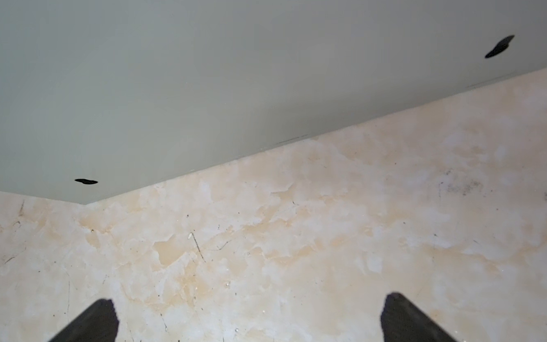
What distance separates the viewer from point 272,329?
0.271 m

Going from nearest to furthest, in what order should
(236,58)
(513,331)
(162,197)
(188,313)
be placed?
(236,58) → (513,331) → (188,313) → (162,197)

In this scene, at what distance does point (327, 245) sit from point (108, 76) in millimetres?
226

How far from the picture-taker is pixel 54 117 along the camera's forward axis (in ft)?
0.550

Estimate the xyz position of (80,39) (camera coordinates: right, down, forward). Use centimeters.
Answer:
(-9.2, -5.9, 12.0)

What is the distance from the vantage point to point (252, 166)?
31.0cm

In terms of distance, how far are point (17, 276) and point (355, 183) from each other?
1.483 feet

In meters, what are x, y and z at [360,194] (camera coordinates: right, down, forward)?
(0.082, 0.020, 0.280)

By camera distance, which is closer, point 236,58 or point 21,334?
point 236,58

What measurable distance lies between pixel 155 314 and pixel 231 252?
0.107 meters

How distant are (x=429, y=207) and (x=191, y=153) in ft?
0.741

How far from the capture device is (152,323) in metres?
0.298

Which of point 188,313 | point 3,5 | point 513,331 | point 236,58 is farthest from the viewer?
point 188,313

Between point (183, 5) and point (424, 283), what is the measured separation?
26.8cm

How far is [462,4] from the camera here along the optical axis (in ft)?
0.541

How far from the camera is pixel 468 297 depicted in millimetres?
245

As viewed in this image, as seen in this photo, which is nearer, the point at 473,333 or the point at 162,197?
the point at 473,333

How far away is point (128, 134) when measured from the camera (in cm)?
20.8

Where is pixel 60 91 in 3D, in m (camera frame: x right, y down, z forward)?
(-0.124, -0.043, 0.147)

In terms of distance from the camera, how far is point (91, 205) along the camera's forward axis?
35.0 centimetres

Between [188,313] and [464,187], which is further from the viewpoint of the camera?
[188,313]

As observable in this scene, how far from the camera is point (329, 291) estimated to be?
26.8 cm

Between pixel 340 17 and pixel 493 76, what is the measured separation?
19.3 cm
